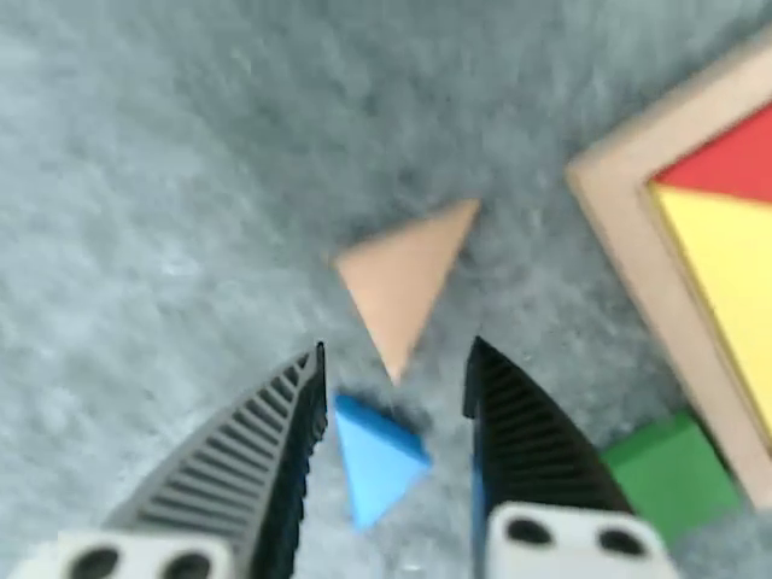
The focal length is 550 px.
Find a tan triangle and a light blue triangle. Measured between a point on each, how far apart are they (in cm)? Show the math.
Tan triangle: at (404, 273), depth ≈ 11.9 cm
Light blue triangle: at (376, 456), depth ≈ 14.3 cm
Gap across the image ≈ 4.8 cm
Depth gap = 14.3 - 11.9 = 2.4 cm
Total distance = √(gap across the image² + depth gap²) = √(4.8² + 2.4²) = 5.4 cm
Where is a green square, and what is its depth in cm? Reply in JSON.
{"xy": [672, 474], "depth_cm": 14.7}
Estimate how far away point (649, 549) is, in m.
0.071
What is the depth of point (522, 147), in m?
0.117
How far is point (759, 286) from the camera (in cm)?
11.8
